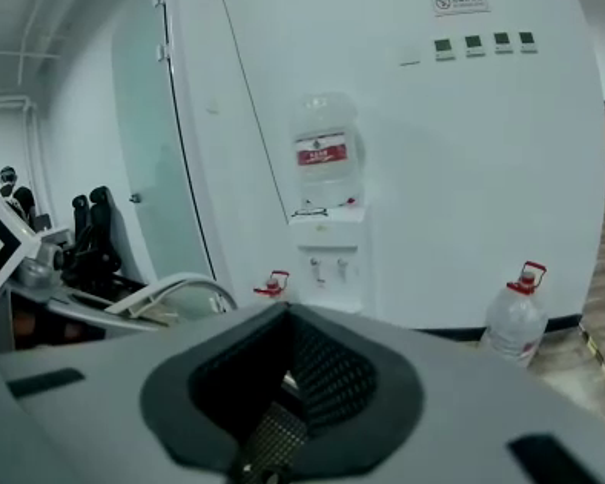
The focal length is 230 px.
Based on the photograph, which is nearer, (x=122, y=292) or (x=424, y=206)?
(x=424, y=206)

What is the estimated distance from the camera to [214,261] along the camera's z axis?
110.2 cm

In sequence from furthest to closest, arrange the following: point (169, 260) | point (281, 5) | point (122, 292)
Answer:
point (122, 292), point (169, 260), point (281, 5)

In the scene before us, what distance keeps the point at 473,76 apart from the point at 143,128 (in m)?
1.61

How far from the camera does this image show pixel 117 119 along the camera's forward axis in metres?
1.22

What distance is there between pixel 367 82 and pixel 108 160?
2.00m

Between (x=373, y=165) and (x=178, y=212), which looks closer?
(x=373, y=165)

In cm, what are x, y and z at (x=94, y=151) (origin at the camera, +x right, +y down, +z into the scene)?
(-188.1, -72.2, 154.7)

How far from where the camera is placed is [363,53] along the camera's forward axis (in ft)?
2.35

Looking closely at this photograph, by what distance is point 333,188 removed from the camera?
0.81 m

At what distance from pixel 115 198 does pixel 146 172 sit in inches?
33.46

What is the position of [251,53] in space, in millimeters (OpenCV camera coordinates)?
(-252, -892, 863)

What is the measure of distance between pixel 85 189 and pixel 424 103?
3026mm

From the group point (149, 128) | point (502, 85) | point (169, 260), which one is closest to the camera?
point (502, 85)

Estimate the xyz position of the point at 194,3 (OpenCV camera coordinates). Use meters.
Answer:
(-0.558, -1.158, 0.715)

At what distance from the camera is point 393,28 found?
2.068 ft

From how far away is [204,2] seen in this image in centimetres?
75.2

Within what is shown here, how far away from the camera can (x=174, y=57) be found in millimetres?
744

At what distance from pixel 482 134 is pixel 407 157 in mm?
316

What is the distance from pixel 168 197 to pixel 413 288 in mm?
1315

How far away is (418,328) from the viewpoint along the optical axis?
3.761 ft

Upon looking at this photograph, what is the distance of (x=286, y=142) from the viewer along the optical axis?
0.99 metres

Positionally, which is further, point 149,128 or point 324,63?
point 149,128
